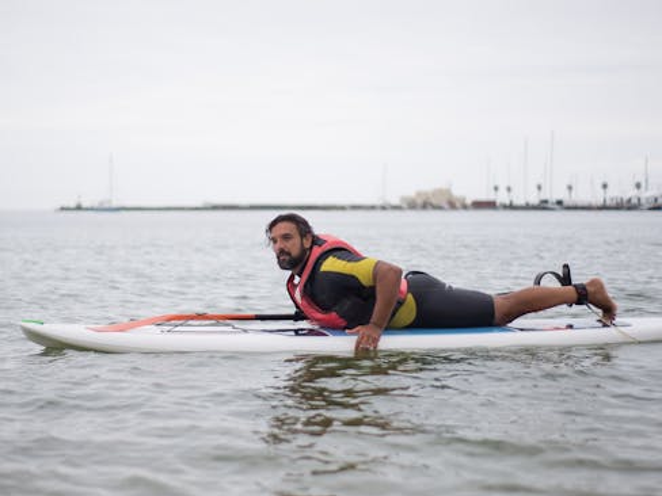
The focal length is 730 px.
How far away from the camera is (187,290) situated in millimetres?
17730

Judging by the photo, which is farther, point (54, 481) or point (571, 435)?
point (571, 435)

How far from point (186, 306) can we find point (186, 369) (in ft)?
22.8

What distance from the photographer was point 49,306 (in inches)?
568

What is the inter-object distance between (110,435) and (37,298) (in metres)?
11.5

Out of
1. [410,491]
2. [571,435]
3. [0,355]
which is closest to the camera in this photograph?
[410,491]

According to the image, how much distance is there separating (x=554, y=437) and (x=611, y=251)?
2955 cm

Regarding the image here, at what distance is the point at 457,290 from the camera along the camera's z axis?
8.40 meters

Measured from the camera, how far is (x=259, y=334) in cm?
811

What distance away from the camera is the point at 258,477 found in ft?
14.8

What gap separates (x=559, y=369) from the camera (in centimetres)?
748

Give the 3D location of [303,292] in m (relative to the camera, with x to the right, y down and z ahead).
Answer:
(-0.30, 0.47, 7.89)

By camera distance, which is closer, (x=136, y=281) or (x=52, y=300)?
(x=52, y=300)

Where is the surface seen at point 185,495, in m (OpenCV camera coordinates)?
(-0.84, 1.43, 4.24)

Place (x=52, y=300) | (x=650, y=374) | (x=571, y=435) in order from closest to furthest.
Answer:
(x=571, y=435)
(x=650, y=374)
(x=52, y=300)

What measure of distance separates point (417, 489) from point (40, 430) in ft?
9.73

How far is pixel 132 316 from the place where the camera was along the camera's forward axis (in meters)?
12.8

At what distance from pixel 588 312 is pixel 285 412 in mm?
8056

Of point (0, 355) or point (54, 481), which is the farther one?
point (0, 355)

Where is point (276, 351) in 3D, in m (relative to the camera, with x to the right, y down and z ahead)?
(-0.60, 1.12, 7.94)

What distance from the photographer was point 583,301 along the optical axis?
829 centimetres

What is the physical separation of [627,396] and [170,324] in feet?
16.5

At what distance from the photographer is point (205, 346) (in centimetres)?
808
